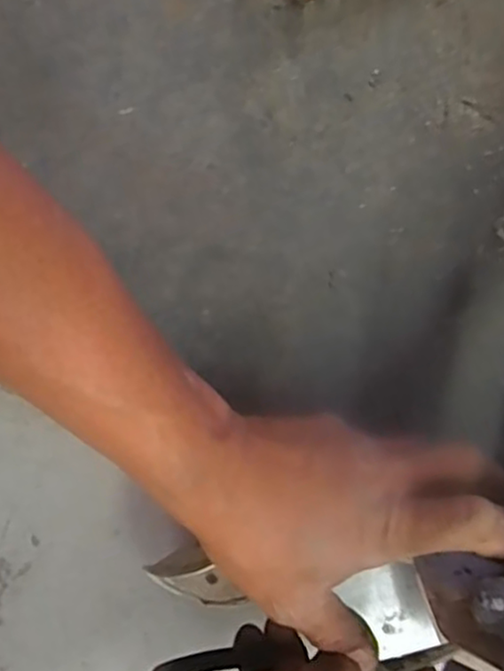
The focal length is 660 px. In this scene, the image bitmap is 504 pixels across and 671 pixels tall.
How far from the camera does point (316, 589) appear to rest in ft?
1.03

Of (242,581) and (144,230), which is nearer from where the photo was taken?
(242,581)

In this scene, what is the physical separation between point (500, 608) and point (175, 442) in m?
0.14

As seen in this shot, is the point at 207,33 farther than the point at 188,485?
Yes

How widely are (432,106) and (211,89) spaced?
17.3 cm

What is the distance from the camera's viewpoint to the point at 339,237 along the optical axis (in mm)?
493

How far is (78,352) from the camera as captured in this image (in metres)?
0.25

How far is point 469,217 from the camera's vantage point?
1.645 ft

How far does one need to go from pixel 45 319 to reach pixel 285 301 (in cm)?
26.6

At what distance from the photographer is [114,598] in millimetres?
454

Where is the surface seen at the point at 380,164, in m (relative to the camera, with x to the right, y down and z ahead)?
(0.098, -0.132, 0.504)

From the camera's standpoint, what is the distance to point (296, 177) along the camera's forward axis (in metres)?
0.50

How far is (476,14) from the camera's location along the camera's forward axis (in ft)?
1.75

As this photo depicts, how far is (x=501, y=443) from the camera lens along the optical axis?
0.47 meters

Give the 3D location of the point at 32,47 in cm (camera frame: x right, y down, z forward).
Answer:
(-17.5, -23.0, 50.3)

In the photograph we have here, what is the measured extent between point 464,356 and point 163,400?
0.28m

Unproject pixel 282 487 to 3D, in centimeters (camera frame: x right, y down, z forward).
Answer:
(1.3, 6.7, 30.0)

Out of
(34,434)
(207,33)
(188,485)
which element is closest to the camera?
(188,485)

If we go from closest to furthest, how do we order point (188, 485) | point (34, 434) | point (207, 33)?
1. point (188, 485)
2. point (34, 434)
3. point (207, 33)

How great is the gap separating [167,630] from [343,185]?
33.9 cm

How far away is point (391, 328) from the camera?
485 millimetres
